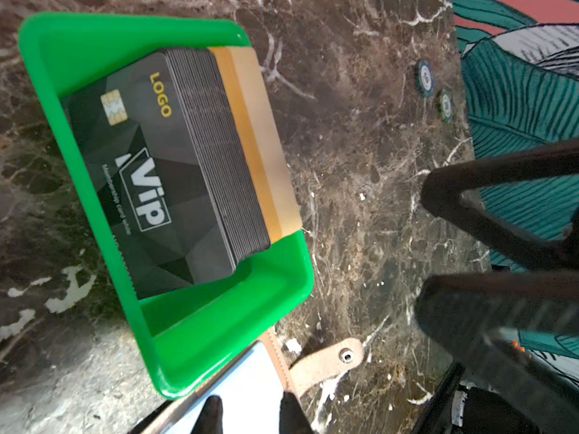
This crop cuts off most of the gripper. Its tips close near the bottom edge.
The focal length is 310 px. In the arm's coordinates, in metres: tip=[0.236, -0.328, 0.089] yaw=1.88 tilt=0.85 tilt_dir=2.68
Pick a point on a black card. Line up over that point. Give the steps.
Black card: at (160, 169)
Spot straight below the gripper: (193, 381)
Error right in the image: about -0.013 m
Error up in the image: about 0.079 m
Image right, in the arm's axes = (cos(yaw), sin(yaw)) = (cos(1.88), sin(1.88)) = (-0.304, 0.953)
Image up, in the arm's axes = (-sin(yaw), cos(yaw)) = (-0.953, -0.304)
Move = error right * image right + error up * image up = -0.013 * (-0.304, 0.953) + 0.079 * (-0.953, -0.304) = (-0.071, -0.036) m
Goal = tip + move = (0.236, -0.328) + (-0.071, -0.036) = (0.165, -0.364) m
Distance to move = sqrt((-0.071)^2 + (-0.036)^2) = 0.080 m
Lined up already (within 0.02 m)? 0.080 >= 0.02, so no
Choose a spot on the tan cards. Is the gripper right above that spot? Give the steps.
Tan cards: at (260, 135)
Spot straight below the gripper: (193, 381)
Error right in the image: about 0.031 m
Error up in the image: about 0.099 m
Image right, in the arm's axes = (cos(yaw), sin(yaw)) = (cos(1.88), sin(1.88)) = (-0.304, 0.953)
Image up, in the arm's axes = (-sin(yaw), cos(yaw)) = (-0.953, -0.304)
Move = error right * image right + error up * image up = 0.031 * (-0.304, 0.953) + 0.099 * (-0.953, -0.304) = (-0.104, -0.001) m
Goal = tip + move = (0.236, -0.328) + (-0.104, -0.001) = (0.132, -0.329) m
Distance to move = sqrt((-0.104)^2 + (-0.001)^2) = 0.104 m
Lined up (within 0.02 m)? 0.104 >= 0.02, so no
